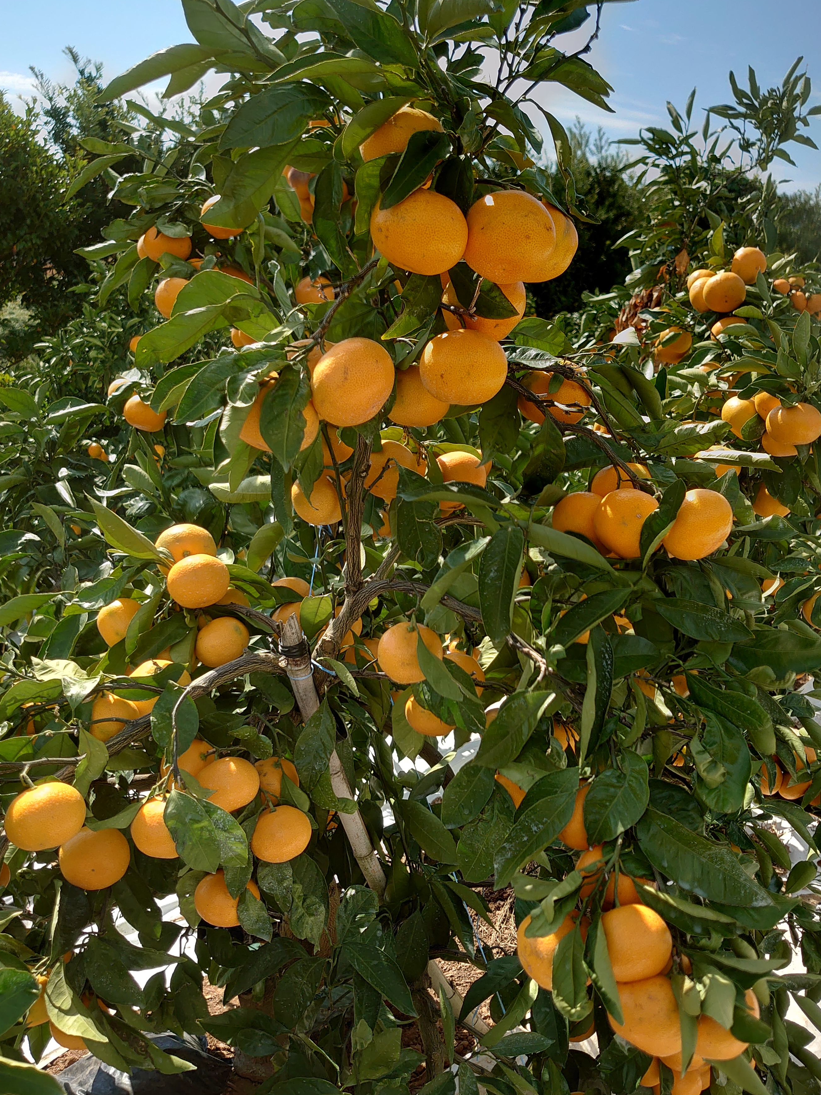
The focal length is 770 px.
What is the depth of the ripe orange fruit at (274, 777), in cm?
70.2
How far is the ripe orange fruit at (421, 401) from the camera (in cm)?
55.4
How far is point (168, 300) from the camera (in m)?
0.85
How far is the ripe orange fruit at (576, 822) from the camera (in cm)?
53.7
